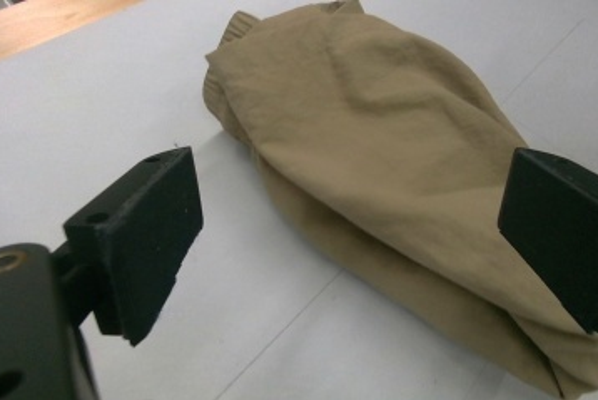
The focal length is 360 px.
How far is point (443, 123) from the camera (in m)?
0.203
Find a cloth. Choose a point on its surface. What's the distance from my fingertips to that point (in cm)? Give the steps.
Where the fingertips would meet: pixel (343, 185), depth ≈ 10.8 cm
Cloth: pixel (369, 123), depth ≈ 20.2 cm
Ahead = object depth − fingertip depth = 20.2 − 10.8 = 9.4 cm
Right of the fingertips ≈ 1.9 cm
Down from the fingertips ≈ -3.9 cm
Straight-line distance = √(ahead² + right² + down²) = √(9.4² + 1.9² + (-3.9)²) = 10.4 cm
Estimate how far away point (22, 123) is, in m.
0.249
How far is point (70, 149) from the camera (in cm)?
24.2
